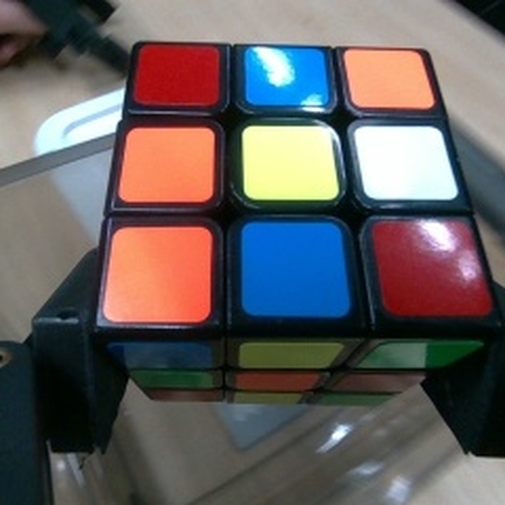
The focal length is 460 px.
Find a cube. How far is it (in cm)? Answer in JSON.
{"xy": [293, 177], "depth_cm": 7.5}
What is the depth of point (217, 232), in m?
0.07
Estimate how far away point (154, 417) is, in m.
0.25
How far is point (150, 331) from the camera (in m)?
0.06
